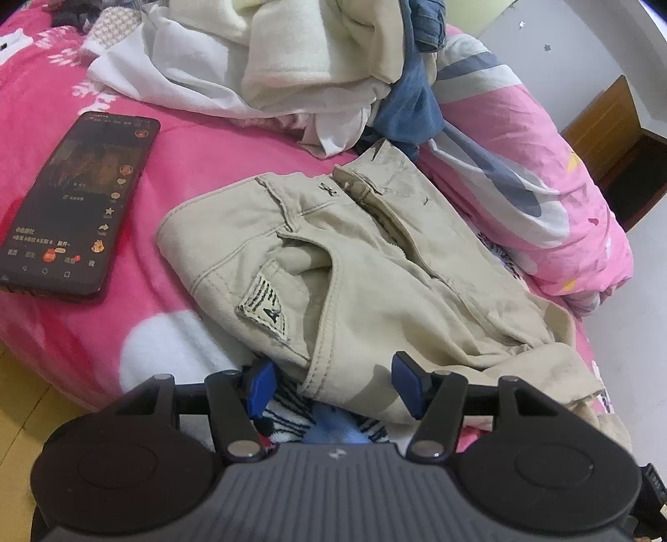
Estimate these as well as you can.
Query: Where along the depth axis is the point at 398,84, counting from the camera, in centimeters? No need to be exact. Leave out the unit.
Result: 32
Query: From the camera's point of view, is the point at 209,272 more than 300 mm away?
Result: no
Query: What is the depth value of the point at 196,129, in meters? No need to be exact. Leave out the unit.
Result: 0.24
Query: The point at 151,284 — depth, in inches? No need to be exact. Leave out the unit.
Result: 6
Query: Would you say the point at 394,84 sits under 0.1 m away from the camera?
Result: no
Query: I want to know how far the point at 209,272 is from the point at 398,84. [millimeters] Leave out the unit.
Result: 328
